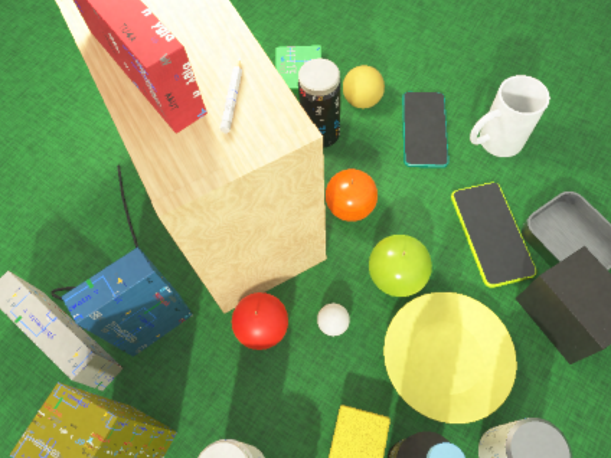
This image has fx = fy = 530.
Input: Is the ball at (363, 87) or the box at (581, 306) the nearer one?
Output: the box
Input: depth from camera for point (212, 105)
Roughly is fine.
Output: 51 cm
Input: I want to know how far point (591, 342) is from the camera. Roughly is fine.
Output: 62 cm
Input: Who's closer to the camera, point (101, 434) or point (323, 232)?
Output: point (101, 434)
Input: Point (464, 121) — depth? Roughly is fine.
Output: 86 cm
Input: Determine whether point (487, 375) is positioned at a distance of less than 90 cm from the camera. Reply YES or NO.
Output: YES
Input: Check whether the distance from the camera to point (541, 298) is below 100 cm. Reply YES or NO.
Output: YES
